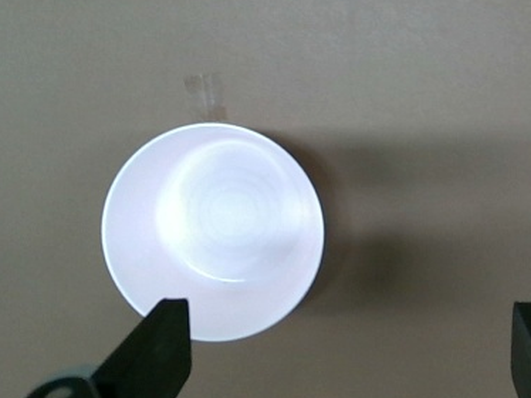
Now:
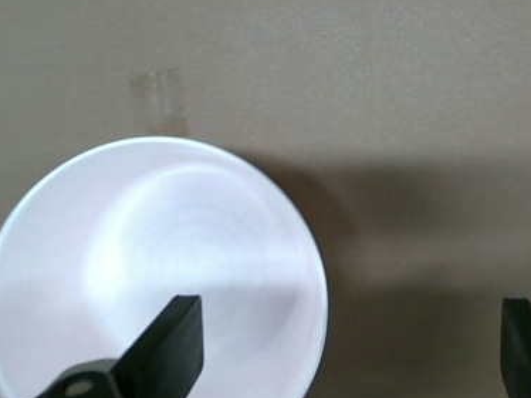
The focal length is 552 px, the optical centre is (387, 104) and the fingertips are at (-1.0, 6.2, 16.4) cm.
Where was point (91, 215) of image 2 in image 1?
[161, 175]
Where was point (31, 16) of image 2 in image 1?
[114, 33]
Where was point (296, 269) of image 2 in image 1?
[302, 213]
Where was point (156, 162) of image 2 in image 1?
[204, 139]
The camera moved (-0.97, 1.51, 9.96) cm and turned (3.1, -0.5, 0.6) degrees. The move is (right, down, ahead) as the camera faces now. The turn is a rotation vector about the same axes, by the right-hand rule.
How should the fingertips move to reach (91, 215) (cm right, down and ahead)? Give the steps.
In image 1: (161, 175)
Lens distortion: small
Corrected for the turn = (161, 175) rotated by (-3.1, 0.5, -0.6) degrees = (166, 208)
Parallax in x = 166 - 91 = 75 px
Pixels from centre = 166 - 387 = -221 px
Depth = (focal length · move right - pixels from centre · move ahead) / parallax = (552 · (-0.97) - (-221) · 9.96) / 75 = (-535.44 - (-2201.16)) / 75 = 1665.72 / 75 = 22.2 cm
Right of the camera ≈ -12.1 cm
Down from the camera ≈ 4.5 cm
Offset = (right, down, depth) - fingertips = (-12.1, 4.5, 22.2) - (-1.0, 6.2, 16.4) = (-11.1, -1.7, 5.8) cm
Between the fingers? no
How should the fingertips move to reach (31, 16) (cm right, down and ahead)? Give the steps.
In image 1: (114, 33)
Lens distortion: small
Corrected for the turn = (114, 33) rotated by (-3.1, 0.5, -0.6) degrees = (121, 66)
Parallax in x = 121 - 31 = 90 px
Pixels from centre = 121 - 387 = -266 px
Depth = (focal length · move right - pixels from centre · move ahead) / parallax = (552 · (-0.97) - (-266) · 9.96) / 90 = (-535.44 - (-2649.36)) / 90 = 2113.92 / 90 = 23.5 cm
Right of the camera ≈ -15.3 cm
Down from the camera ≈ -3.8 cm
Offset = (right, down, depth) - fingertips = (-15.3, -3.8, 23.5) - (-1.0, 6.2, 16.4) = (-14.3, -10.0, 7.1) cm
Between the fingers? no
